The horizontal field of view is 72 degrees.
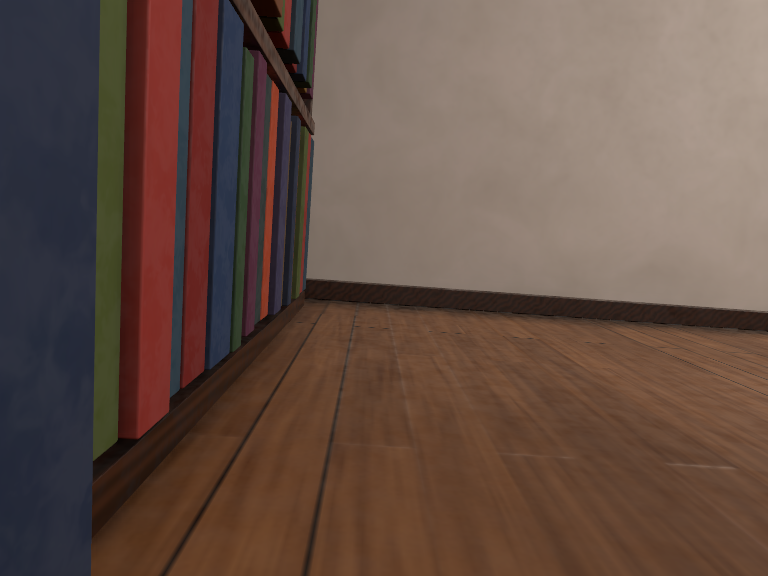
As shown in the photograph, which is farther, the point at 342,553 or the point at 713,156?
the point at 713,156

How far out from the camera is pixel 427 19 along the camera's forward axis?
7.476ft

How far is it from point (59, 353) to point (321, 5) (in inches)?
91.89

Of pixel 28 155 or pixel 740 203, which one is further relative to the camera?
pixel 740 203

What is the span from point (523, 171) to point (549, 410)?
154.3 centimetres

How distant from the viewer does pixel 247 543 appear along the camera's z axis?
1.785ft

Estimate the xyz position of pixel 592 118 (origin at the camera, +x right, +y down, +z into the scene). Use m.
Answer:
(0.928, -0.755, 2.341)

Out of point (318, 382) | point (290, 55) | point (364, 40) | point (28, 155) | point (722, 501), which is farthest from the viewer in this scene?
point (364, 40)

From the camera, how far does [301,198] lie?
5.735ft

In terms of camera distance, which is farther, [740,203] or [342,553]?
[740,203]

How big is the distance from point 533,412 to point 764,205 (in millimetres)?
2083

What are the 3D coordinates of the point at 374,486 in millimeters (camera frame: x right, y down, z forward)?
(-12, 259, 686)

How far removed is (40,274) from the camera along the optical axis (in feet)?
0.894

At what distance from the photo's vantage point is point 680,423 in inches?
40.68

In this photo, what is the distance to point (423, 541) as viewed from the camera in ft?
1.874

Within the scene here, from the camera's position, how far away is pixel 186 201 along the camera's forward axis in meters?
0.738

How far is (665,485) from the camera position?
753 mm

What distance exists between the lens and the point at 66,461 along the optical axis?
0.310 metres

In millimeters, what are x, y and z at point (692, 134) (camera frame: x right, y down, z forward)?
(1384, -689, 2359)

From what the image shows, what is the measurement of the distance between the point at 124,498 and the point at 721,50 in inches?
110.08

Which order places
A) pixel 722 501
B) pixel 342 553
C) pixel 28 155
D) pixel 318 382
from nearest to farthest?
pixel 28 155 → pixel 342 553 → pixel 722 501 → pixel 318 382

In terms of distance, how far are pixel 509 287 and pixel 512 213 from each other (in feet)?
1.104

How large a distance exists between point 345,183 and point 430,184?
38.0 cm
